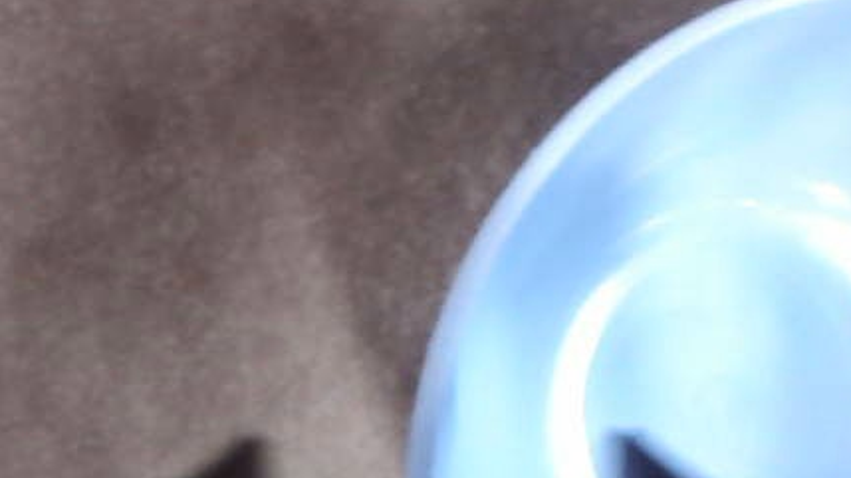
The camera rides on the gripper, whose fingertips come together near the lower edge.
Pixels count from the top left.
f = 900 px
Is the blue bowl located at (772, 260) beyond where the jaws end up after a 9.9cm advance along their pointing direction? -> no
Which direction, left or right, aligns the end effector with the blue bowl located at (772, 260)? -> My answer: right.
